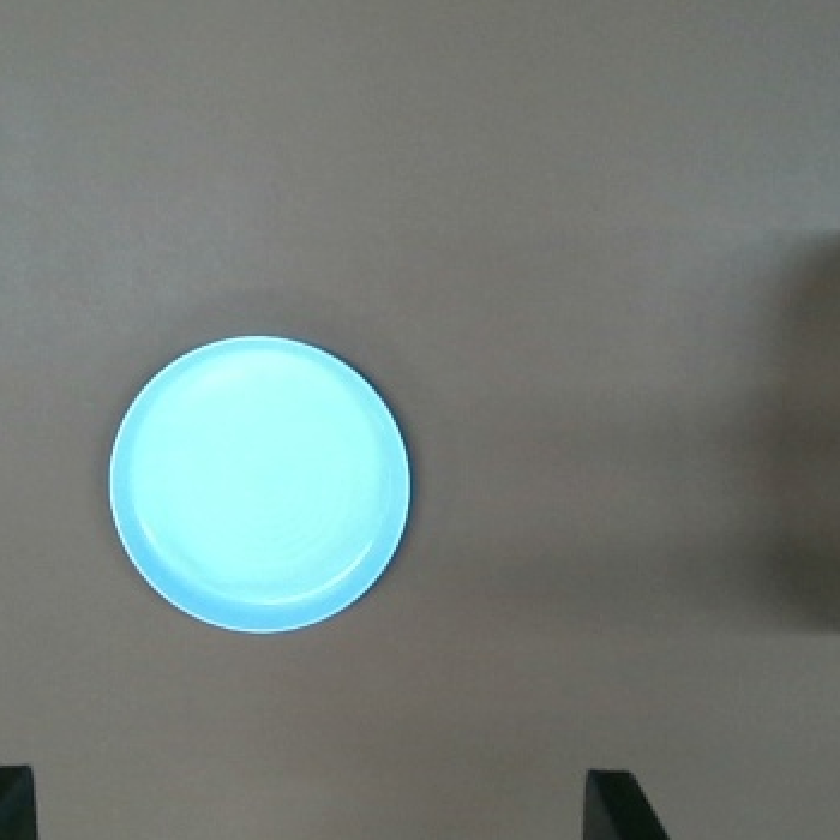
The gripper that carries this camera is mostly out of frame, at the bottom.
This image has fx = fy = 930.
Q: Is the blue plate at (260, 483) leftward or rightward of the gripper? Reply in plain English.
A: Going by the photo, left.
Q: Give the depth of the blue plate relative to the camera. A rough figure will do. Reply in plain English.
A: Depth: 588 mm.
